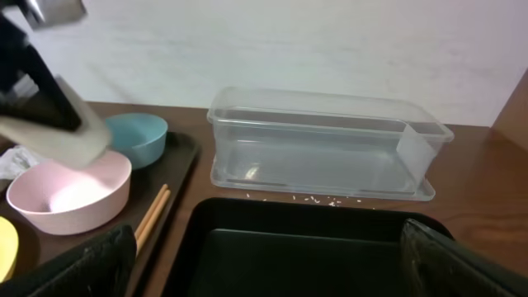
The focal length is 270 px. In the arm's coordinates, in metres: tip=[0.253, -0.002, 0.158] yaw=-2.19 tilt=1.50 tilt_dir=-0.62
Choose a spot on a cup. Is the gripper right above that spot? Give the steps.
Cup: pixel (78, 135)
Spot straight below the gripper: below the picture
Error right in the picture ≈ -0.177 m
Error up in the picture ≈ 0.164 m
Picture right, in the arm's axes = (cos(yaw), sin(yaw)) = (cos(-2.19), sin(-2.19)) = (-0.580, -0.814)
Picture up, in the arm's axes = (-sin(yaw), cos(yaw)) = (0.814, -0.580)
Move = error right × picture right + error up × picture up = -0.177 × (-0.580, -0.814) + 0.164 × (0.814, -0.580) = (0.236, 0.049) m
Target = tip + move = (0.253, -0.002) + (0.236, 0.049) = (0.489, 0.047) m
Distance to move = √(0.236² + 0.049²) = 0.241 m
Lined up (within 0.02 m)? 0.241 ≥ 0.02, so no
